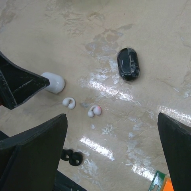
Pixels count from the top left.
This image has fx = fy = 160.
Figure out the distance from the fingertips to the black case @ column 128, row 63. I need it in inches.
Around 6.3 in, I'd say.
